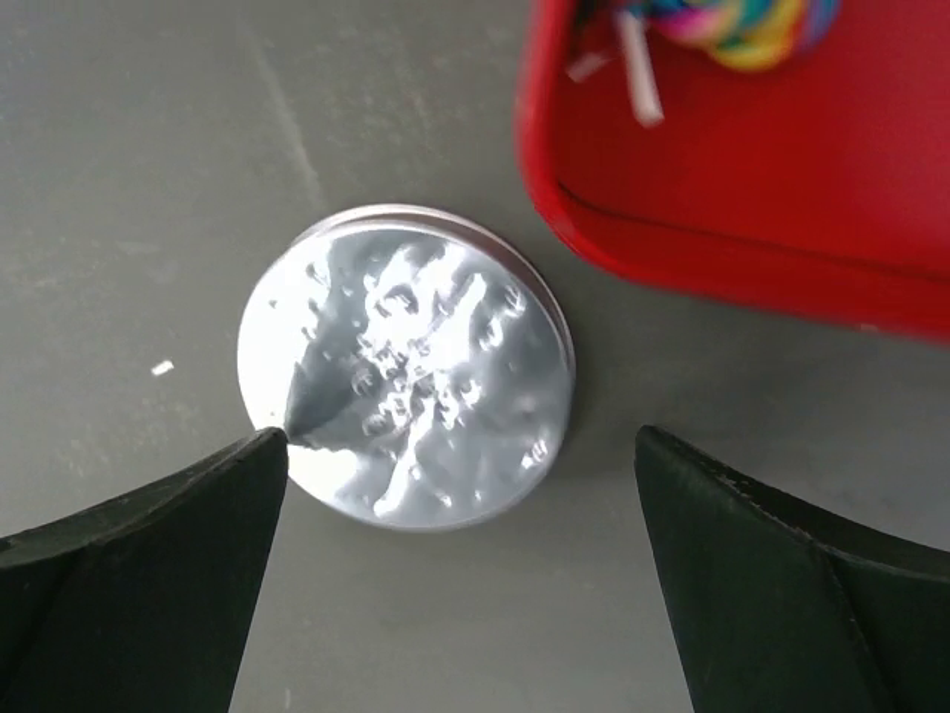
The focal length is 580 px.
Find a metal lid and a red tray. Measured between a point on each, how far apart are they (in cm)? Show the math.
Metal lid: at (404, 342), depth ≈ 14.1 cm
Red tray: at (787, 189), depth ≈ 12.3 cm
Difference across the image ≈ 9.0 cm
Depth difference = 14.1 - 12.3 = 1.8 cm
Total distance = √(difference across the image² + depth difference²) = √(9.0² + 1.8²) = 9.2 cm
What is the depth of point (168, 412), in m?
0.170
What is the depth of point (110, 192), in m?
0.146
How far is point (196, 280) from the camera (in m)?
0.152
